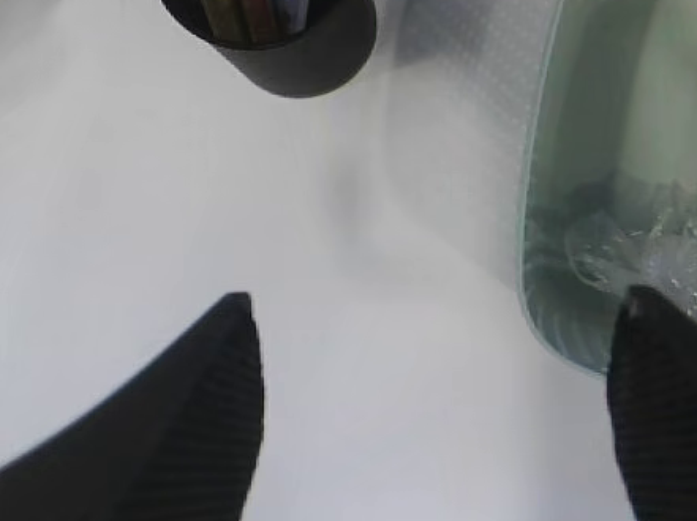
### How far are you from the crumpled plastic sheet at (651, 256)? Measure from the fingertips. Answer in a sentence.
The crumpled plastic sheet at (651, 256) is located 9.9in from the end effector's fingertips.

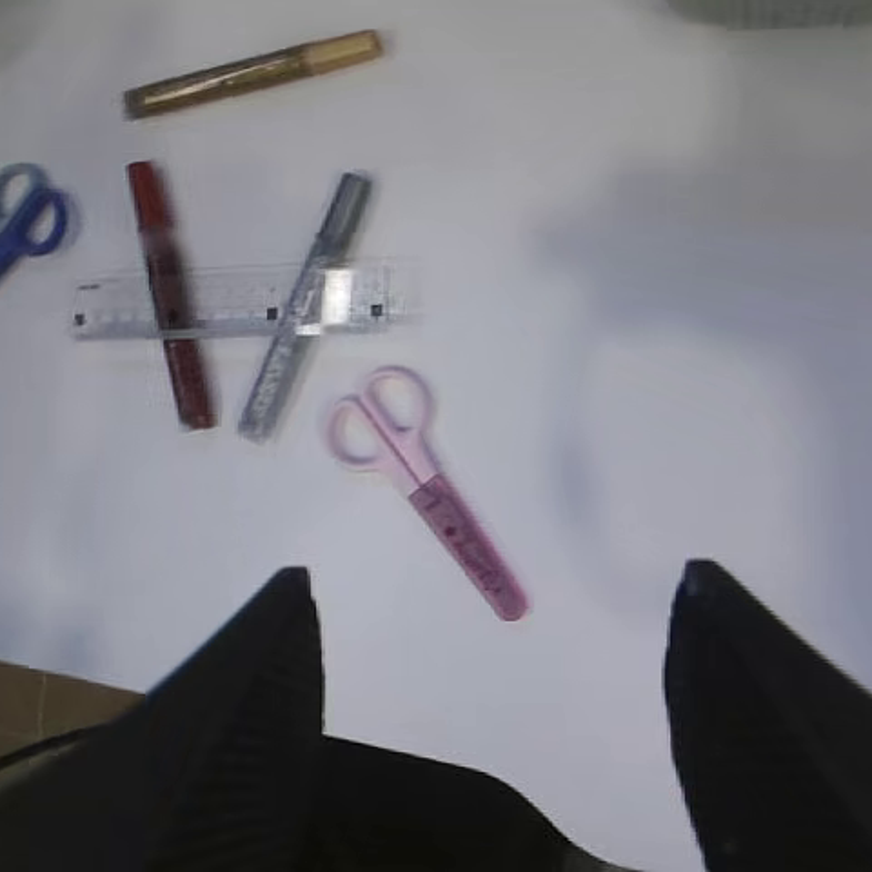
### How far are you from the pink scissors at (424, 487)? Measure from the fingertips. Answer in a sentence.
The pink scissors at (424, 487) is located 10.5in from the end effector's fingertips.

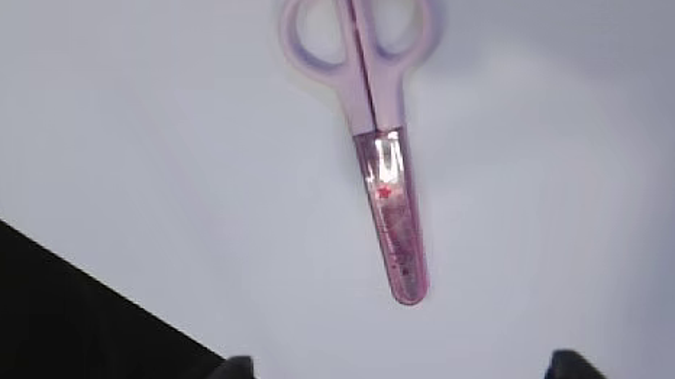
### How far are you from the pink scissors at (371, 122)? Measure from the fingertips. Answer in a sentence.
The pink scissors at (371, 122) is located 5.8in from the end effector's fingertips.

